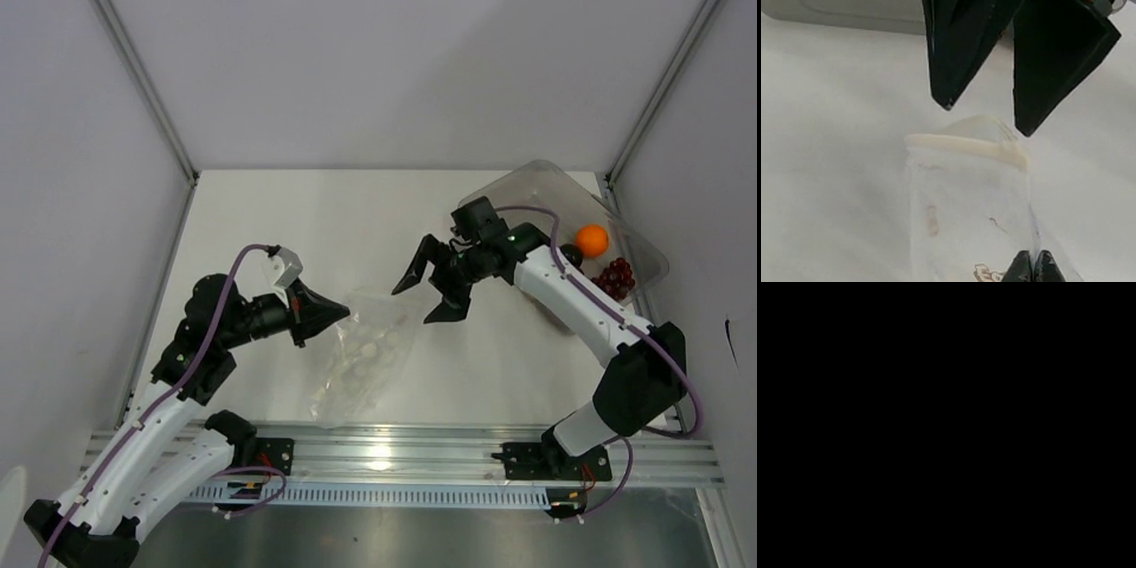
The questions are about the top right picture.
camera range to point (1134,210) - 0.500 m
camera proximity point (866,15) vs point (1042,271) - point (1042,271)
point (811,148) depth value - 0.500 m
point (853,231) camera range - 0.449 m
measured distance point (829,51) to point (866,15) - 0.056 m
